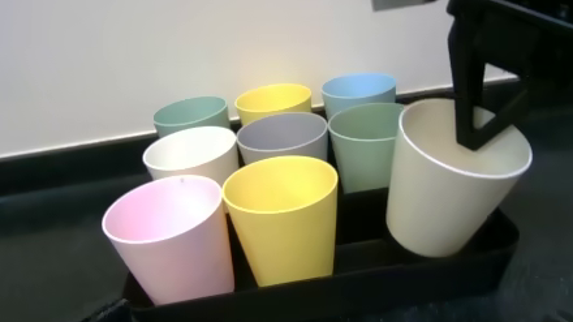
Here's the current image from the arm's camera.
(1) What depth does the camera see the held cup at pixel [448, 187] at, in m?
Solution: 0.24
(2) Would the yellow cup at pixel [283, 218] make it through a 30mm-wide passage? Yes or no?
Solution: No
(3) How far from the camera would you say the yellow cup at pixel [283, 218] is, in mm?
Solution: 251
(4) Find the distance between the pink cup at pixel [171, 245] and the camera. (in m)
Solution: 0.25
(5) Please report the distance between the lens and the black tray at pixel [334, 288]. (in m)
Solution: 0.27
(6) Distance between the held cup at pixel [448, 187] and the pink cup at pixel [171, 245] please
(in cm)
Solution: 16
